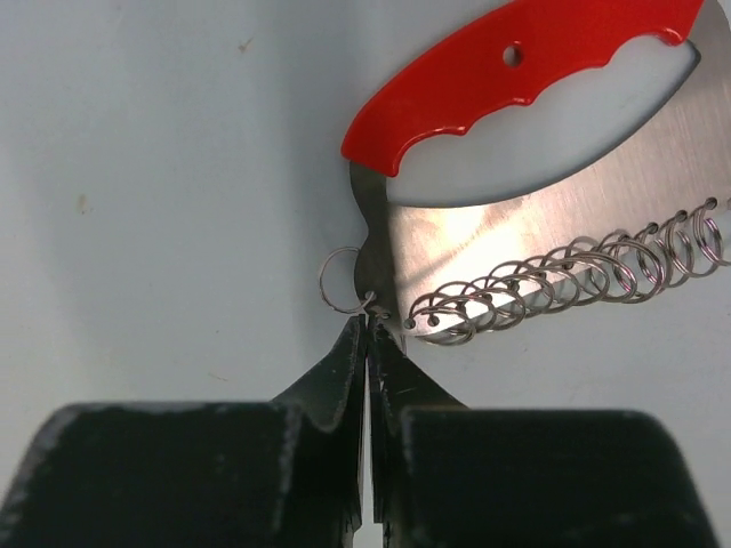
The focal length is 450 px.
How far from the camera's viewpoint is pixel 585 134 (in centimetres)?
14.6

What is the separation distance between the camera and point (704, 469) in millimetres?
184

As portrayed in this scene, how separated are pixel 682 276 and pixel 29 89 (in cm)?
23.3

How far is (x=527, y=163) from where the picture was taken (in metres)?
0.149

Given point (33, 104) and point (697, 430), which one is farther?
point (697, 430)

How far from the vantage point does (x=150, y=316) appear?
166mm

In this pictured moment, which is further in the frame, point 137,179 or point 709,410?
point 709,410

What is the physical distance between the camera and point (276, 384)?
0.569ft

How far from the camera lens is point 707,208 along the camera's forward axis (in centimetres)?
15.3

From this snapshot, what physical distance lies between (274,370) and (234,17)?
0.399ft

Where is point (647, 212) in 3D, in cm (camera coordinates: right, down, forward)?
(9.6, -2.2, 15.3)

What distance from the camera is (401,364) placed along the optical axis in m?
0.101

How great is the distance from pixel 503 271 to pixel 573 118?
0.055 m

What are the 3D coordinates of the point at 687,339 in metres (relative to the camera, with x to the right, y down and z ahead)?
(0.120, 0.024, 0.167)

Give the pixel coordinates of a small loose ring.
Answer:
(342, 281)

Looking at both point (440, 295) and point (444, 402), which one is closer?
point (444, 402)

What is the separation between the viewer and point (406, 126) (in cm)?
14.4

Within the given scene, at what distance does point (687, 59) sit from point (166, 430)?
176mm
